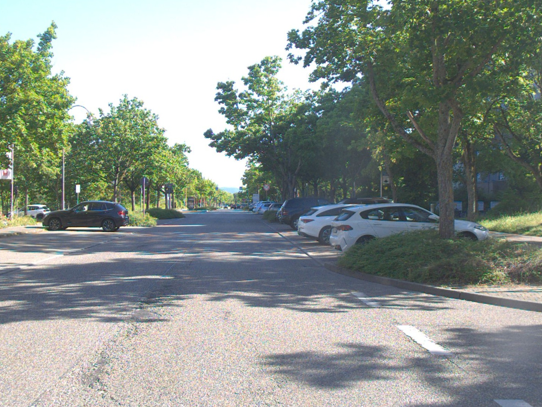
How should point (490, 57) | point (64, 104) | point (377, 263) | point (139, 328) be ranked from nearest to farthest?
1. point (139, 328)
2. point (377, 263)
3. point (490, 57)
4. point (64, 104)

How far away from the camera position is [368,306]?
31.0 feet

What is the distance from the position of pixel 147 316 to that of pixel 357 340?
3.05 metres

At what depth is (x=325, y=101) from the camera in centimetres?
5303

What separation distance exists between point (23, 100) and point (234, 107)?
78.8 ft

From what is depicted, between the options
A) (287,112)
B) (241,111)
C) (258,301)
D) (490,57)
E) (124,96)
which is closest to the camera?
(258,301)

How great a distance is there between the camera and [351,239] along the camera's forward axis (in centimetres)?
1622

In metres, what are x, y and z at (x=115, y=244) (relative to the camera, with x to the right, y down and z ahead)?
(-6.08, 1.51, 23.71)

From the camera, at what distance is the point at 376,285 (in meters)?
12.0

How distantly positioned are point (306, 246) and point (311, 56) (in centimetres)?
842

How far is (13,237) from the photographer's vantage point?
84.9 feet

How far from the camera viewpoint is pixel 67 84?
94.6 feet

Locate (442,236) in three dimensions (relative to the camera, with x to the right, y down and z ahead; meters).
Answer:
(3.79, 0.69, 13.62)

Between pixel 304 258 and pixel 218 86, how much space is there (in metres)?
32.7

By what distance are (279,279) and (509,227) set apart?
19.1 metres

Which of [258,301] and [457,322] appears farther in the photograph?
[258,301]

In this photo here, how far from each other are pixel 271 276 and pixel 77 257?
7.26 metres

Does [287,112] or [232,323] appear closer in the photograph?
[232,323]

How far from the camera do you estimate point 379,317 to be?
28.3ft

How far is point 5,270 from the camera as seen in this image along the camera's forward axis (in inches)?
559

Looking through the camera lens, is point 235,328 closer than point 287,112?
Yes

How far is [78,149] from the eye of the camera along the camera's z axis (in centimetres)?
5806

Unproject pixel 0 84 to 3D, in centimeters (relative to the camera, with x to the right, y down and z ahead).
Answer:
(-1319, -552, 2935)
